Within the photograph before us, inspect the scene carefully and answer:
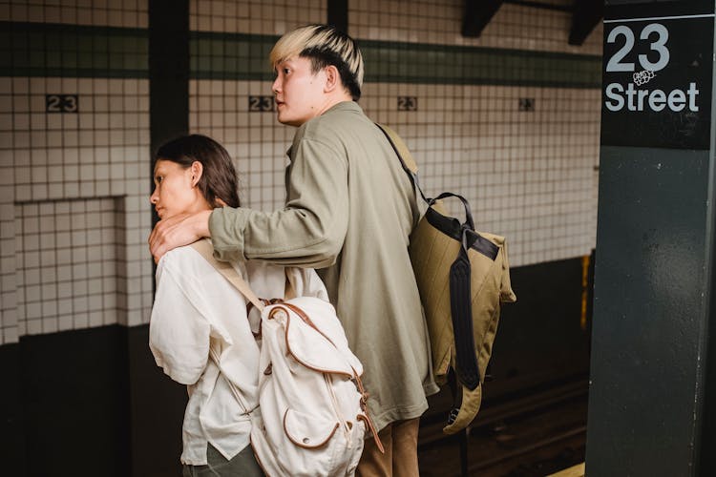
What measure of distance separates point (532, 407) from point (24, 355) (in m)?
3.74

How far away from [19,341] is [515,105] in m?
4.24

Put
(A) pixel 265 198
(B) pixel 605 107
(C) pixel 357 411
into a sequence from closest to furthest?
1. (C) pixel 357 411
2. (B) pixel 605 107
3. (A) pixel 265 198

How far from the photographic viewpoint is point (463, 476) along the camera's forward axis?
11.4ft

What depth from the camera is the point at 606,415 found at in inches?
119

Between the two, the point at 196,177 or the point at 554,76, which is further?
the point at 554,76

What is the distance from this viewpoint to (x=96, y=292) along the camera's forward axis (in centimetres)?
504

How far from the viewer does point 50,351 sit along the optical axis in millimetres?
4922

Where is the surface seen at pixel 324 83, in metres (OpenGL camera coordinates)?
(-0.11, 0.52, -3.04)

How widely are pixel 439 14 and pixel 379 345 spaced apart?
4.17 m

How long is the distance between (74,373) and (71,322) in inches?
12.1

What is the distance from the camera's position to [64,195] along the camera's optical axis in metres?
4.74

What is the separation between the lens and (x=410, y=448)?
3182 mm

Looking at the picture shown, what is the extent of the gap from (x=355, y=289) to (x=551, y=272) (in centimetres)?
492

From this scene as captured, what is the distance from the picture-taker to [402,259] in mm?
3033

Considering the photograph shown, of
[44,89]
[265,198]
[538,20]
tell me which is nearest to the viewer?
[44,89]

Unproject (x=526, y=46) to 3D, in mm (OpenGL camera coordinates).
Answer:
(1364, 1558, -7277)

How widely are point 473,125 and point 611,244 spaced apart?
4.04m

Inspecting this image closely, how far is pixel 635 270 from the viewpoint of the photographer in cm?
292

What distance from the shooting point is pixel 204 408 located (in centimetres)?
252

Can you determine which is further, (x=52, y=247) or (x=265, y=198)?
(x=265, y=198)

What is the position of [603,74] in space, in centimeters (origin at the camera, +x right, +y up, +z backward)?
(80, 54, -294)
